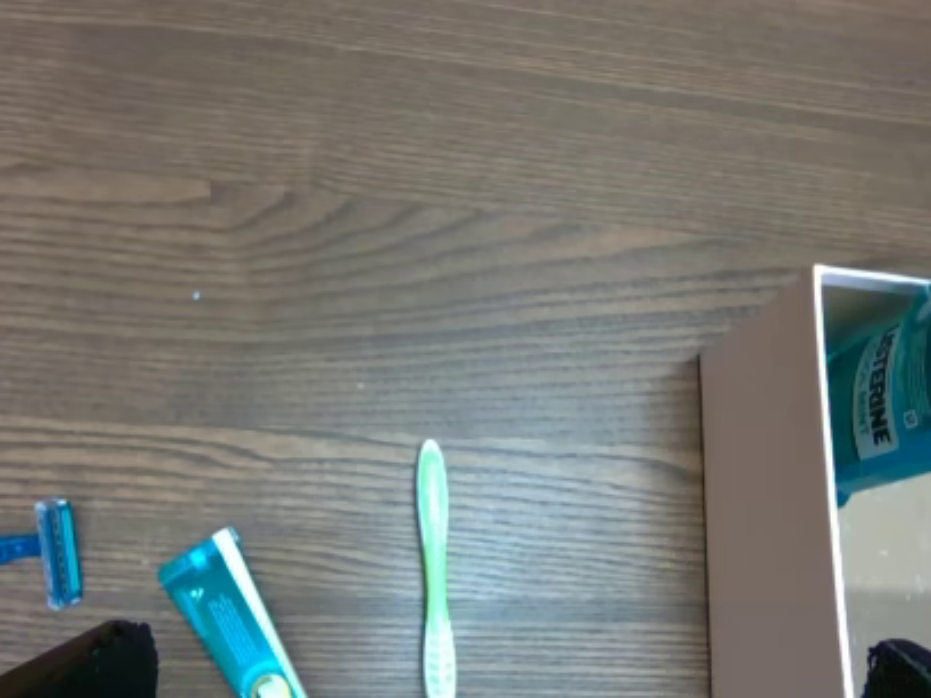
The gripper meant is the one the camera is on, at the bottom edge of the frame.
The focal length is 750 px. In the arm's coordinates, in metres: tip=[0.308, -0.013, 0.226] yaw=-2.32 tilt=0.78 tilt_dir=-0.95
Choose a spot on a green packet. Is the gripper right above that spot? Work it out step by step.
Green packet: pixel (207, 580)
Spot straight below the gripper: (394, 642)
Offset right in the picture ≈ -0.078 m
Offset up in the picture ≈ 0.023 m
Picture right, in the arm's axes = (cos(yaw), sin(yaw)) = (cos(-2.32), sin(-2.32)) = (-0.681, -0.732)
Picture up, in the arm's axes = (-sin(yaw), cos(yaw)) = (0.732, -0.681)
Move = offset right × picture right + offset up × picture up = -0.078 × (-0.681, -0.732) + 0.023 × (0.732, -0.681) = (0.070, 0.041) m
Goal = tip + move = (0.308, -0.013) + (0.070, 0.041) = (0.378, 0.028) m
Length of the move = √(0.070² + 0.041²) = 0.081 m
Lined up (within 0.02 m)? 0.081 ≥ 0.02, so no
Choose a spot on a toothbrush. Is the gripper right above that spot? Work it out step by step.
Toothbrush: pixel (440, 660)
Spot straight below the gripper: (394, 642)
Offset right in the picture ≈ 0.019 m
Offset up in the picture ≈ -0.007 m
Picture right, in the arm's axes = (cos(yaw), sin(yaw)) = (cos(-2.32), sin(-2.32)) = (-0.681, -0.732)
Picture up, in the arm's axes = (-sin(yaw), cos(yaw)) = (0.732, -0.681)
Move = offset right × picture right + offset up × picture up = 0.019 × (-0.681, -0.732) + (-0.007) × (0.732, -0.681) = (-0.018, -0.009) m
Goal = tip + move = (0.308, -0.013) + (-0.018, -0.009) = (0.290, -0.022) m
Length of the move = √((-0.018)² + (-0.009)²) = 0.02012 m
Lined up (within 0.02 m)? 0.02012 ≥ 0.02, so no
